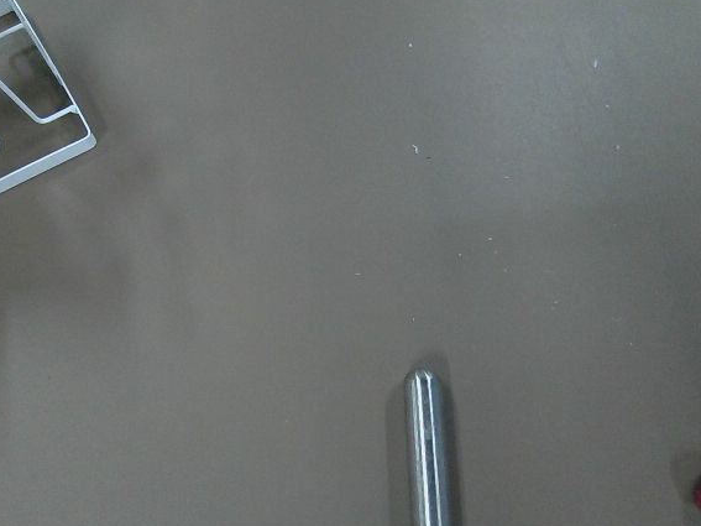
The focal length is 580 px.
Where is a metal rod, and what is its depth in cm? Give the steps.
Pixel: (433, 519)
Edges: (410, 476), (447, 474)
Span in the image = √((447 − 410)² + (476 − 474)²) = 37 px
Physical span ≈ 2.3 cm
Depth = focal length × physical span ÷ span in the image = 580 × 2.3 ÷ 37 = 36.1 cm
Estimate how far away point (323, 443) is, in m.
0.367
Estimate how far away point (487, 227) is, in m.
0.408
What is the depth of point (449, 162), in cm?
41.7
